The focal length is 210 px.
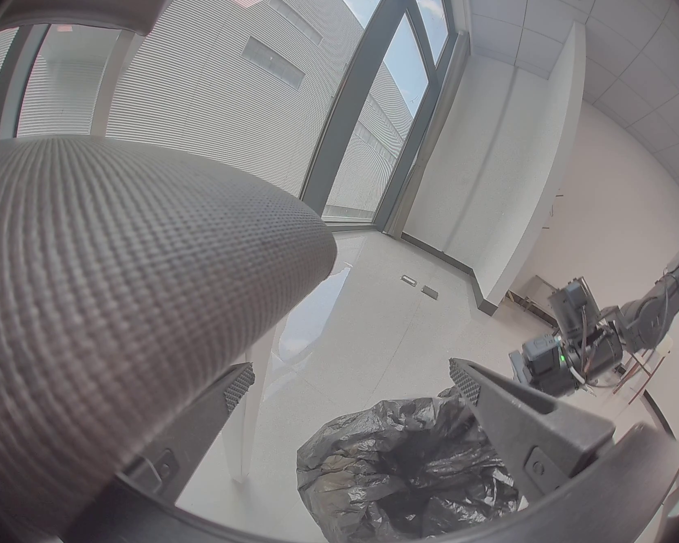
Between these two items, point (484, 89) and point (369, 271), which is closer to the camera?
point (369, 271)

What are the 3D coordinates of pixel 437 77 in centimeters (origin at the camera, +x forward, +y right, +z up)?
(176.5, 116.6, 229.6)

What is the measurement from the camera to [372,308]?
934 millimetres

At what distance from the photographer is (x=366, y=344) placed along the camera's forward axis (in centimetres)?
71.0

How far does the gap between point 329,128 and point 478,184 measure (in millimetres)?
2062

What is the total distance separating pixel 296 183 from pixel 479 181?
7.428 feet

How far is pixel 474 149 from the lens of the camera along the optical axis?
207.7 cm

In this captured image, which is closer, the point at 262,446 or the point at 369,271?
the point at 262,446

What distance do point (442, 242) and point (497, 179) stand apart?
106.8cm

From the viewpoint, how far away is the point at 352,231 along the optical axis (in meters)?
2.08

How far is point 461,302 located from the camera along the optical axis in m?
1.42

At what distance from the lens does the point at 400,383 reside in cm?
59.6

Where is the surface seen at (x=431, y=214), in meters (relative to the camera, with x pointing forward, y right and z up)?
(2.537, 1.197, 0.737)

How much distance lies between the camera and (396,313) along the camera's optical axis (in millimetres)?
965

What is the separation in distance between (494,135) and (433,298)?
7.601ft

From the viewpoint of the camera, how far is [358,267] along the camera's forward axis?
1304 mm

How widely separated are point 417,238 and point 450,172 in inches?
38.03

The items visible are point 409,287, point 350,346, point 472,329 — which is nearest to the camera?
point 350,346

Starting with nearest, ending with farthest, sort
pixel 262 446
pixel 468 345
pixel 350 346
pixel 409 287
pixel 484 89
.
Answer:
pixel 262 446 < pixel 350 346 < pixel 468 345 < pixel 409 287 < pixel 484 89

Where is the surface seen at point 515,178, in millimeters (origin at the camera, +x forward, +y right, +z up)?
(1909, 2110, 1088)

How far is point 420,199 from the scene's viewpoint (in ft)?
8.35

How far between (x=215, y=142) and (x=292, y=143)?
1.517 ft

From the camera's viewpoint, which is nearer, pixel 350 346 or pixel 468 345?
pixel 350 346
